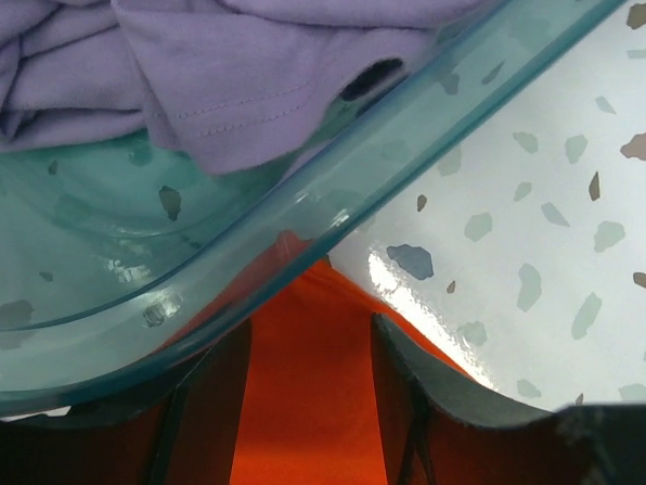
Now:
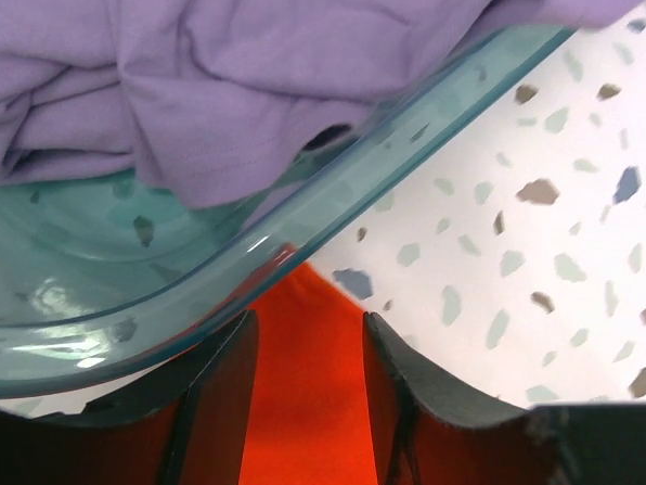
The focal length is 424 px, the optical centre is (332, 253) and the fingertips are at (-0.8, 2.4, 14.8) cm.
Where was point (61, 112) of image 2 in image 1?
[57, 63]
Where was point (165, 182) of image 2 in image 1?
[179, 145]
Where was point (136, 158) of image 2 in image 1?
[146, 117]
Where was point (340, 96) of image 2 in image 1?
[389, 22]
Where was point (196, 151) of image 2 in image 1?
[211, 105]
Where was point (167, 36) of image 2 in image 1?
out of view
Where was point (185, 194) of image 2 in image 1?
[201, 159]
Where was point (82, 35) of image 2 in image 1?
out of view
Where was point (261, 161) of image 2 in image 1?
[291, 114]
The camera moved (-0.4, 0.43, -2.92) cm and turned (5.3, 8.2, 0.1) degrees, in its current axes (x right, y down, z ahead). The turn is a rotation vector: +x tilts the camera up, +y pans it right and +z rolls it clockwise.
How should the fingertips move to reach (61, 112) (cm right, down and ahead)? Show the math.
Same point in image 1: (57, 63)
Lens distortion: small
With the camera's turn undone = (57, 63) rotated by (-5.3, -8.2, -0.1) degrees = (-26, 91)
Parallax in x = -26 - 61 = -87 px
Pixels from centre = -26 - 332 = -358 px
Depth = (focal length * move right - pixels from centre * move ahead) / parallax = (424 * (-0.4) - (-358) * (-2.92)) / (-87) = (-169.6 - 1045.36) / (-87) = -1214.96 / (-87) = 14.0 cm
Right of the camera: about -9.1 cm
Down from the camera: about -4.7 cm
From the fingertips = (right, down, depth) - fingertips = (-9.1, -4.7, 14.0) - (-0.8, 2.4, 14.8) = (-8.3, -7.1, -0.8) cm
Between the fingers? no
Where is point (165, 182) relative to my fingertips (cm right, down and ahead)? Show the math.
Same point in image 1: (179, 145)
Lens distortion: small
With the camera's turn undone = (179, 145) rotated by (-5.3, -8.2, -0.1) degrees = (110, 181)
Parallax in x = 110 - 165 = -55 px
Pixels from centre = 110 - 332 = -222 px
Depth = (focal length * move right - pixels from centre * move ahead) / parallax = (424 * (-0.4) - (-222) * (-2.92)) / (-55) = (-169.6 - 648.24) / (-55) = -817.84 / (-55) = 14.9 cm
Right of the camera = (x - centre x) * depth / focal length = (165 - 332) * 14.9 / 424 = -5.9 cm
Down from the camera = (y - centre y) * depth / focal length = (182 - 253) * 14.9 / 424 = -2.5 cm
From the fingertips = (right, down, depth) - fingertips = (-5.9, -2.5, 14.9) - (-0.8, 2.4, 14.8) = (-5.1, -4.9, 0.1) cm
Between the fingers? no
